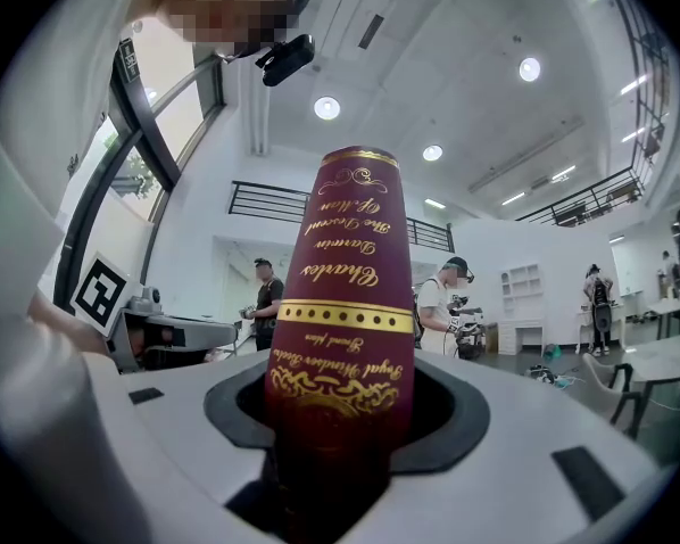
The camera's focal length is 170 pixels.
distance from camera to pixel (316, 368) (feet)?
0.3 feet
Is the separation between pixel (477, 274) and the camera under 30 feet? (Y/N)
Y
Which one is more distant from the lens: pixel (275, 223) or pixel (199, 275)?
pixel (275, 223)
Can you estimate how far pixel (199, 275) is from pixel (275, 223) (feet)?
5.4 feet
Distance between pixel (477, 274) and pixel (367, 106) please
Report lengths in feet.
17.0 feet
From where this photo was taken, how far away is pixel (446, 233) (feet)?
16.4 feet
